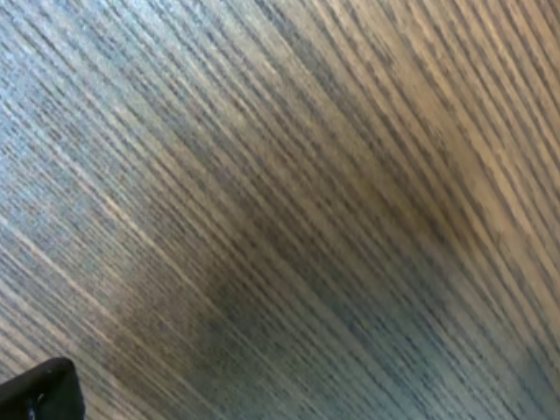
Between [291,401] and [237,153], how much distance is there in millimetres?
56

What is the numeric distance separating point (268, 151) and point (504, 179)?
0.164 ft

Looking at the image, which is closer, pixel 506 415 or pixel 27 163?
pixel 27 163

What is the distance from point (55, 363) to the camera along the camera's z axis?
94 mm

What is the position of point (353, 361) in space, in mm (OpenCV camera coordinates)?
(17, 33, 117)

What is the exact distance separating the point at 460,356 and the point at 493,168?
4.4 cm

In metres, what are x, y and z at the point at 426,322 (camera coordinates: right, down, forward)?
(0.033, 0.025, 0.116)

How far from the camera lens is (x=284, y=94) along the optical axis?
102 mm

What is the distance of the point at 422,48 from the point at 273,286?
5.6cm

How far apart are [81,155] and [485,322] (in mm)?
91

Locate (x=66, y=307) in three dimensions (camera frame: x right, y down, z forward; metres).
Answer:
(-0.041, 0.019, 0.110)

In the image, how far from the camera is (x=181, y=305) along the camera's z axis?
11.1 cm

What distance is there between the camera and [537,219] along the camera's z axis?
0.111 m

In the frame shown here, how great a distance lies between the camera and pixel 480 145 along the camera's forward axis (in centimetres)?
10.6

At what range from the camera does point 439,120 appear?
104mm

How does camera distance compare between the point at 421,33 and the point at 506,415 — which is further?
the point at 506,415

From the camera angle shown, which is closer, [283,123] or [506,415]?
[283,123]

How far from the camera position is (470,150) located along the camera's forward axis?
0.106m

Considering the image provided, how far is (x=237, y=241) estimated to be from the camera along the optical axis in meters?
0.109

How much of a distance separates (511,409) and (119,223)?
9.9 centimetres

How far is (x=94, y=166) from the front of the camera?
0.103 m
